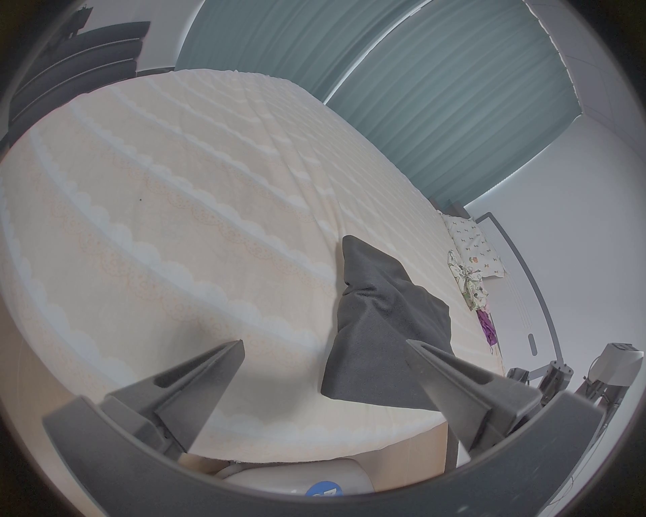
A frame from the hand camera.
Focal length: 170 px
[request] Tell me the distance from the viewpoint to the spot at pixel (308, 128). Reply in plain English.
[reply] The spot at pixel (308, 128) sits about 419 millimeters away.
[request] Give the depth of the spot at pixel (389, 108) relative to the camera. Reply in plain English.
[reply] Depth: 1087 millimeters.
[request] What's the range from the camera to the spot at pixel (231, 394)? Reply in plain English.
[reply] Close to 88 millimeters.
